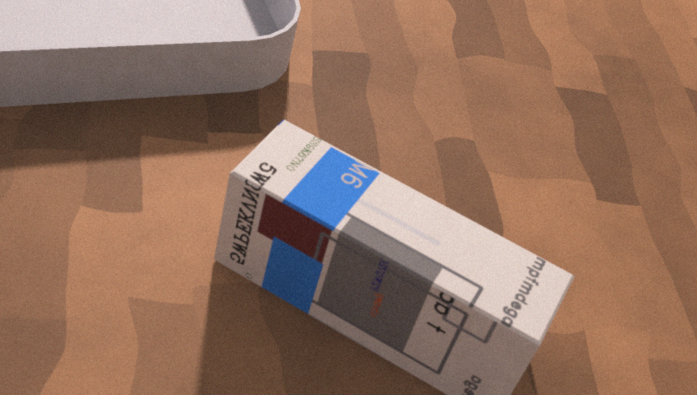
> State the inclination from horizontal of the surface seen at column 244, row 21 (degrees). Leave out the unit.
0
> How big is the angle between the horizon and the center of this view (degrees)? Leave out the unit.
44
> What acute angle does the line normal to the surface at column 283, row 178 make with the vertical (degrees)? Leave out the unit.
0
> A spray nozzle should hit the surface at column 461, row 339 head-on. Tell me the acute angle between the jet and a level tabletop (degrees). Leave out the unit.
0
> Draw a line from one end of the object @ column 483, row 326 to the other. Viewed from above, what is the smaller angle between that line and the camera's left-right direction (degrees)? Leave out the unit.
28
